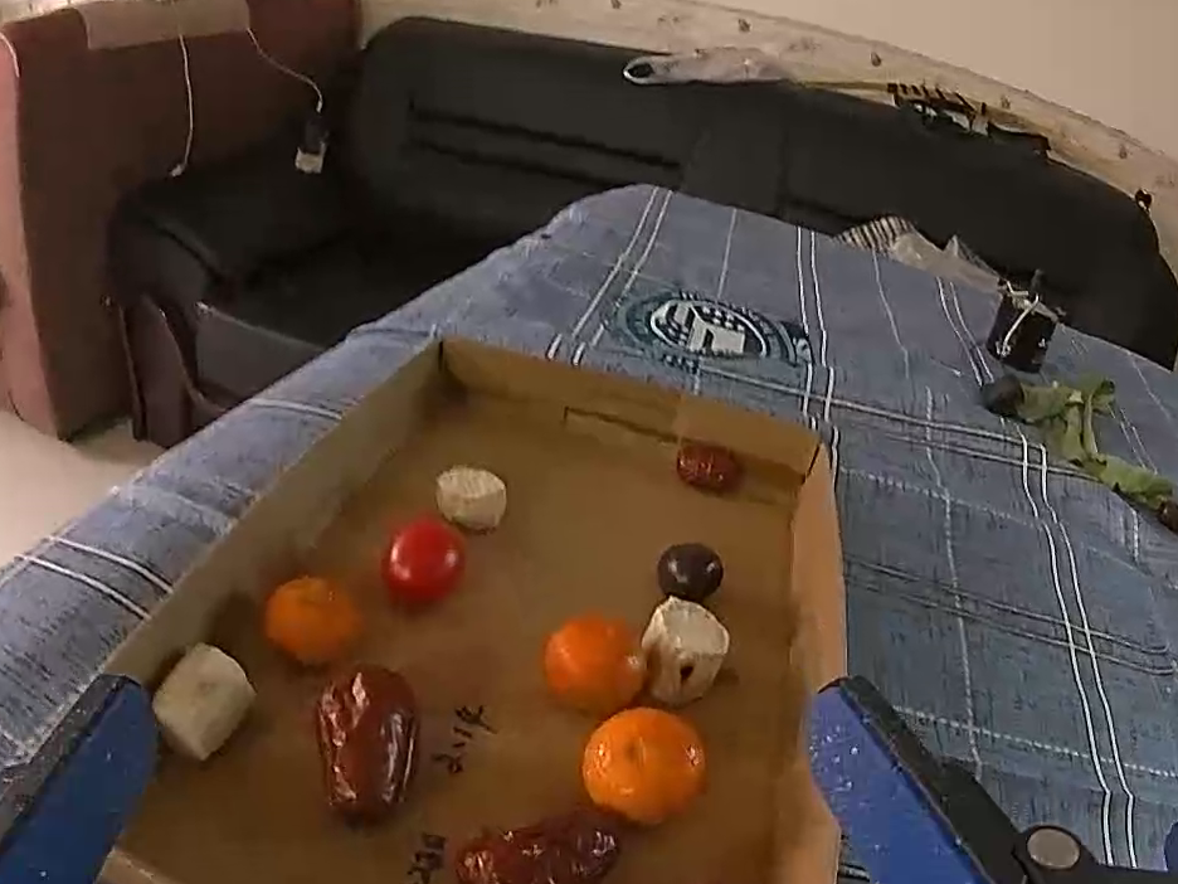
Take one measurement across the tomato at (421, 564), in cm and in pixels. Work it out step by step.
Real span: about 3.4 cm
Edges: (405, 607), (440, 519)
Apparent span = sqrt((440 - 405)^2 + (607 - 519)^2) = 95 px
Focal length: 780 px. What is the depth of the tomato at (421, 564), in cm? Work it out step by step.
Depth = focal length * real span / apparent span = 780 * 3.4 / 95 = 27.9 cm
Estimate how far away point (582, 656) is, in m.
0.236
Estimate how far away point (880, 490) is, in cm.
37.7
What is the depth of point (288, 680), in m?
0.241
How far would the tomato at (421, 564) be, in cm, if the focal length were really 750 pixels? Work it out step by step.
Depth = focal length * real span / apparent span = 750 * 3.4 / 95 = 26.8 cm
